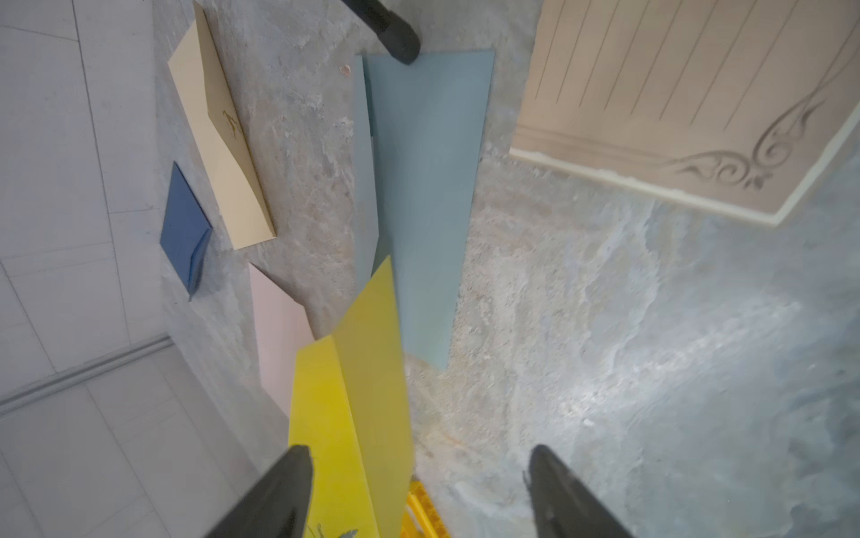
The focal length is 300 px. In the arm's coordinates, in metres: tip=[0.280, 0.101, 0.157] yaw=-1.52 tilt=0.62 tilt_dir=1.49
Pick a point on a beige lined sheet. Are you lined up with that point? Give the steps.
Beige lined sheet: pixel (674, 103)
Spot straight below the gripper: (541, 295)
Error right in the picture ≈ 0.044 m
Error up in the picture ≈ 0.104 m
Picture right, in the arm's axes = (cos(yaw), sin(yaw)) = (cos(-1.52), sin(-1.52)) = (0.051, -0.999)
Picture up, in the arm's axes = (-sin(yaw), cos(yaw)) = (0.999, 0.051)
Move = error right × picture right + error up × picture up = 0.044 × (0.051, -0.999) + 0.104 × (0.999, 0.051) = (0.106, -0.039) m
New position = tip + move = (0.280, 0.101) + (0.106, -0.039) = (0.386, 0.062) m
Distance to move = √(0.106² + (-0.039)²) = 0.113 m
Lined up (within 0.02 m)? 0.113 ≥ 0.02, so no
